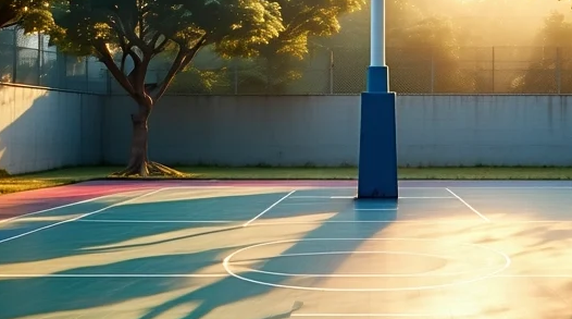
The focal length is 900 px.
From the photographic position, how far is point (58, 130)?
102 ft

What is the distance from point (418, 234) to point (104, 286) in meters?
4.96

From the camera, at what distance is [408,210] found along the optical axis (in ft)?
51.3

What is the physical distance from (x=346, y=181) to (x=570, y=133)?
37.5ft

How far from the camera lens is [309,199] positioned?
60.1ft

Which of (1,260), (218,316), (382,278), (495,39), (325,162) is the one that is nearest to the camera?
(218,316)

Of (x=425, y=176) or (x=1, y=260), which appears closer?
(x=1, y=260)

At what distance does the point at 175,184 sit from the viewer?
946 inches

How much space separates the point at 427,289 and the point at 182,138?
26487mm

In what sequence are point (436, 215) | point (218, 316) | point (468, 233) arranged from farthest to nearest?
point (436, 215) → point (468, 233) → point (218, 316)

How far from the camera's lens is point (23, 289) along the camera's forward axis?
27.6 feet

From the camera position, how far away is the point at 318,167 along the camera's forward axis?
1300 inches

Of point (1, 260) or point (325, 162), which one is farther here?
point (325, 162)

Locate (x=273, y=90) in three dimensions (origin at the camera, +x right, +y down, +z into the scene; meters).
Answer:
(-0.46, -2.61, 34.29)

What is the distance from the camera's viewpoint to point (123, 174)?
2664 centimetres

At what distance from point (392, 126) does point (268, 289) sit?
31.0ft

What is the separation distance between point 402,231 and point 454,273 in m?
3.56

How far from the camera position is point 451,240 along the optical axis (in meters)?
11.5

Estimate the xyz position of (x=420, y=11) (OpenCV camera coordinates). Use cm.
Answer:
(904, -998, 5961)

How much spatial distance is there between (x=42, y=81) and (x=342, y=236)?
20.8m

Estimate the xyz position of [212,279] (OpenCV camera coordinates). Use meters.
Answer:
(-0.69, 1.15, 8.76)

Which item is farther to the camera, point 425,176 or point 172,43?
point 172,43

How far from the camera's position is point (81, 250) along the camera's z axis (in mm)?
10975
